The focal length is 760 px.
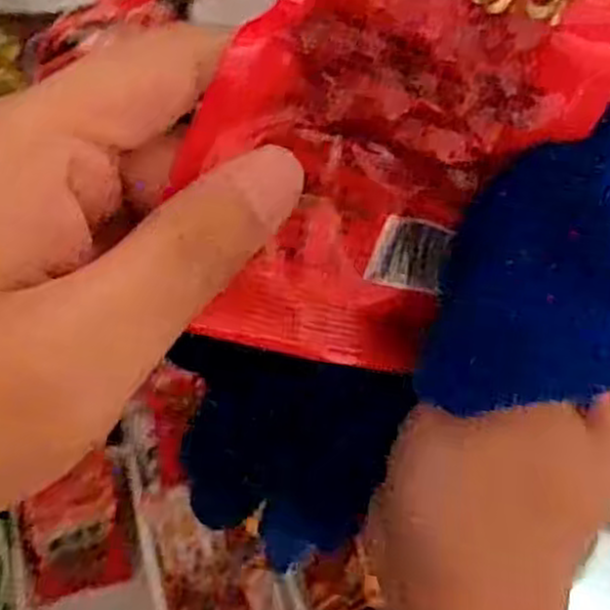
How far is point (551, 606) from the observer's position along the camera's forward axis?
0.212 metres

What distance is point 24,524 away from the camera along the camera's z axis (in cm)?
72.6

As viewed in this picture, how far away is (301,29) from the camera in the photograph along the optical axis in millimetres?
139

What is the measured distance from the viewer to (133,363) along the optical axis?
14.5 cm

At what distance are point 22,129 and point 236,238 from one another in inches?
1.79

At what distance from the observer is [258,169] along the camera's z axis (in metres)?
0.150

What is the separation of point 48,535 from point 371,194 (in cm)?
65.2

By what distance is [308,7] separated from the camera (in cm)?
13.7

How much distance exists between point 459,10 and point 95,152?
0.242 feet

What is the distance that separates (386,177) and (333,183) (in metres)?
0.011

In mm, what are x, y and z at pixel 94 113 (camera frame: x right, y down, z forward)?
(-38, -35, 132)

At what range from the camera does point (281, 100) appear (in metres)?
0.148

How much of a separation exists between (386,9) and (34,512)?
693 millimetres

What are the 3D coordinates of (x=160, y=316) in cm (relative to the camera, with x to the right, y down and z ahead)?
(-2.8, 0.1, 14.6)

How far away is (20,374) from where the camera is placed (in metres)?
0.134

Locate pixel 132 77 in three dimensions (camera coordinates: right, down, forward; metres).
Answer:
(-0.032, -0.042, 0.135)

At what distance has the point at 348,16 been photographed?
13.8 cm
